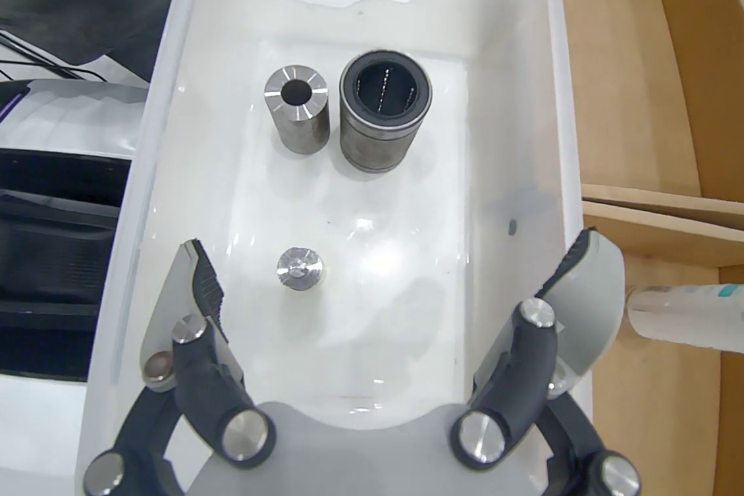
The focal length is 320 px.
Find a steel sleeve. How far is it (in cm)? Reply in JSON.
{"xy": [295, 107], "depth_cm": 18.8}
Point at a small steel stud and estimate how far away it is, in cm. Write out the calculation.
Location: (301, 269)
Edges: (276, 269), (322, 269)
Span in pixels = 322 − 276 = 46 px
Real span ≈ 2.5 cm
Distance from the camera = focal length × real span ÷ span in pixels = 320 × 2.5 ÷ 46 = 17.4 cm
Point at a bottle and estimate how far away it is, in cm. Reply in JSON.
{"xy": [711, 323], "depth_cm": 16.9}
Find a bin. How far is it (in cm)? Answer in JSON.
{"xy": [547, 83], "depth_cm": 16.0}
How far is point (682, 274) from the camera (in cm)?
24.2
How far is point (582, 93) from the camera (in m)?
0.264
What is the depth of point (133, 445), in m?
0.070
